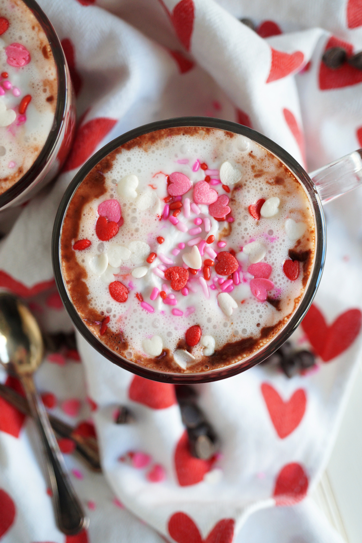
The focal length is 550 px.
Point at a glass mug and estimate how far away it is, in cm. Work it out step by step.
Location: (317, 192)
Edge pixels: (73, 321), (360, 160)
Apparent size = √((360 − 73)² + (321 − 160)²) = 329 px
Real size ≈ 10.8 cm
Depth = focal length × real size / apparent size = 550 × 10.8 / 329 = 18.1 cm
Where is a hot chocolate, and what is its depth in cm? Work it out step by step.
Location: (187, 248)
Edge pixels: (69, 292), (311, 203)
Apparent size = √((311 − 69)² + (292 − 203)²) = 258 px
Real size ≈ 8.4 cm
Depth = focal length × real size / apparent size = 550 × 8.4 / 258 = 17.9 cm
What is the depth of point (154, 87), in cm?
21.6
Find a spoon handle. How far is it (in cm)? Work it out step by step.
Location: (55, 467)
Edge pixels: (26, 373), (76, 533)
Apparent size = √((76 − 26)² + (533 − 373)²) = 168 px
Real size ≈ 6.8 cm
Depth = focal length × real size / apparent size = 550 × 6.8 / 168 = 22.3 cm
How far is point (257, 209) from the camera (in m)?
0.178
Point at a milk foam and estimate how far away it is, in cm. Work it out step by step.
Location: (172, 235)
Edge pixels: (100, 336), (271, 155)
Apparent size = √((271 − 100)² + (336 − 155)²) = 249 px
Real size ≈ 8.1 cm
Depth = focal length × real size / apparent size = 550 × 8.1 / 249 = 17.9 cm
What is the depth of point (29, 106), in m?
0.187
